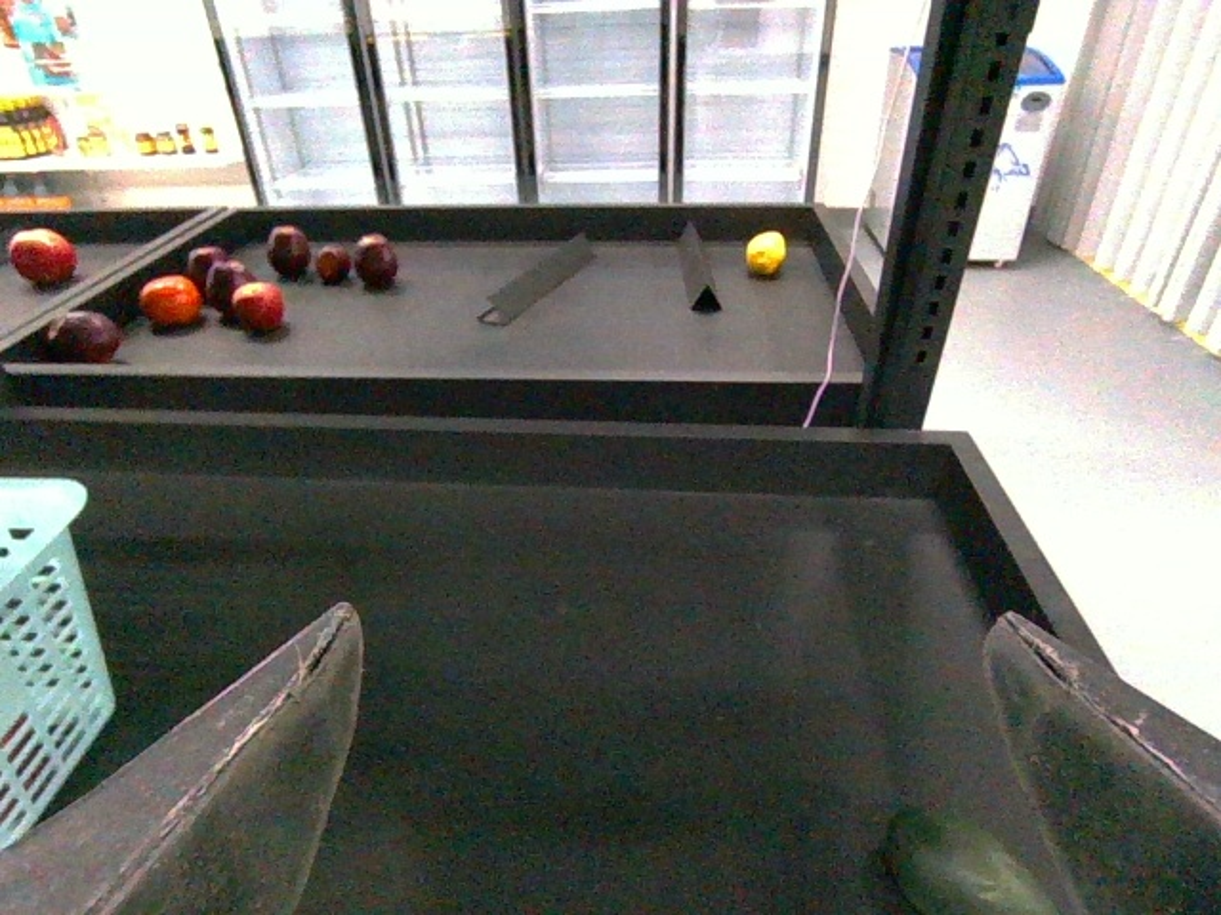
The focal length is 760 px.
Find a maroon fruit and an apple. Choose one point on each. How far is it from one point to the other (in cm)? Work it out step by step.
Maroon fruit: at (82, 334), depth ~ 106.4 cm
Apple: at (41, 252), depth ~ 140.7 cm
Difference across the image ~ 38.5 cm
Depth difference = 140.7 - 106.4 = 34.3 cm
Distance = sqrt(difference across the image**2 + depth difference**2) = sqrt(38.5**2 + 34.3**2) = 51.6 cm
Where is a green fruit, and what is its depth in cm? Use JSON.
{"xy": [951, 868], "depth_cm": 42.5}
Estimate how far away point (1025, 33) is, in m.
0.577
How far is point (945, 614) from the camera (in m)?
0.662
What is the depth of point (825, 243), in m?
1.385
